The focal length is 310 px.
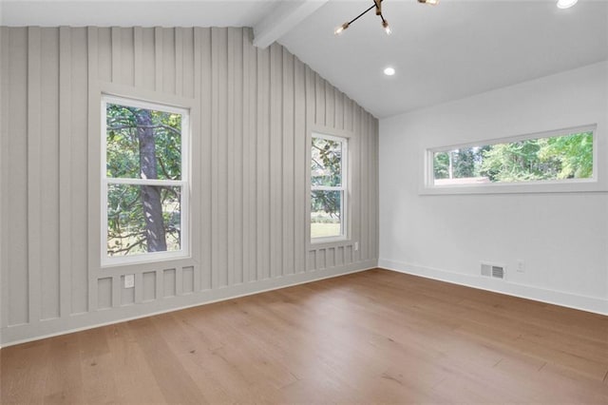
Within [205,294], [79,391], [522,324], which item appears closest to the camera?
[79,391]

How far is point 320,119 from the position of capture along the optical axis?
4.53 m

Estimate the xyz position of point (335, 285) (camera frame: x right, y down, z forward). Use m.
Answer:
(0.43, 1.12, 4.19)

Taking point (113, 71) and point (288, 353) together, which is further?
point (113, 71)

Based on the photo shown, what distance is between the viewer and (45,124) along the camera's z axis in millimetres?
2584

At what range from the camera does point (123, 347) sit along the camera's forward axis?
94.9 inches

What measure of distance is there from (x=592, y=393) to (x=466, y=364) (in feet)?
2.16

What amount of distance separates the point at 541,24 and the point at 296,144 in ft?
9.20

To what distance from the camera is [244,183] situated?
3.72m

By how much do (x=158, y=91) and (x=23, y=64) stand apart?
1008mm

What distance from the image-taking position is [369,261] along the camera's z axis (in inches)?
204

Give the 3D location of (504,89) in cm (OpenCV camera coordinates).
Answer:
(245, -137, 381)

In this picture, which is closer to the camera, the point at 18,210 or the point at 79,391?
the point at 79,391

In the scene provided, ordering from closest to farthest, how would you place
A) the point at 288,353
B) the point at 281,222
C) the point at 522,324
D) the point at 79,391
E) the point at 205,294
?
the point at 79,391 → the point at 288,353 → the point at 522,324 → the point at 205,294 → the point at 281,222

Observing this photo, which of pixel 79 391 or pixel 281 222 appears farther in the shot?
pixel 281 222

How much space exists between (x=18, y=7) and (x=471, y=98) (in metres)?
4.67

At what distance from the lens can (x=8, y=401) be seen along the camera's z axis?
1.75 metres

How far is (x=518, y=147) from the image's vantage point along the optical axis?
3801 millimetres

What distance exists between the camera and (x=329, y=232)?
15.6 feet

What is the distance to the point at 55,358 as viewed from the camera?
7.34 feet

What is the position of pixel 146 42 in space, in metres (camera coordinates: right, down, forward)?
(-1.54, -1.57, 3.05)

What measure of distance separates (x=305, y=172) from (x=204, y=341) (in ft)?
8.26

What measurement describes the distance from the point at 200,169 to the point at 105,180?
2.90ft
